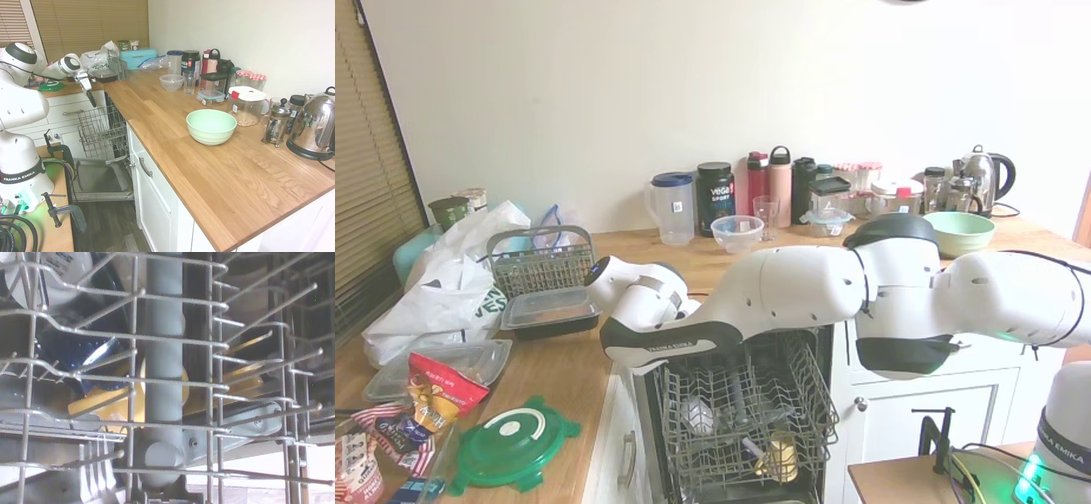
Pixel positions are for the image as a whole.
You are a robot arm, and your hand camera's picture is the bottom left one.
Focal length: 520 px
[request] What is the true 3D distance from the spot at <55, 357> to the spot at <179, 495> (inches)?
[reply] ~12.0 inches.
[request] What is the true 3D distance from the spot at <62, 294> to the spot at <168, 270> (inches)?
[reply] ~10.1 inches.
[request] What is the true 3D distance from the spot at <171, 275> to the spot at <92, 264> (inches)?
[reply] ~9.7 inches.
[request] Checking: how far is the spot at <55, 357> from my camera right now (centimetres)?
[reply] ~62.0 centimetres.
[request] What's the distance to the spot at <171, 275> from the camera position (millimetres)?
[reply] ~393 millimetres.
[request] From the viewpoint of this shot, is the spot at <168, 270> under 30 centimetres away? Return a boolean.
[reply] False
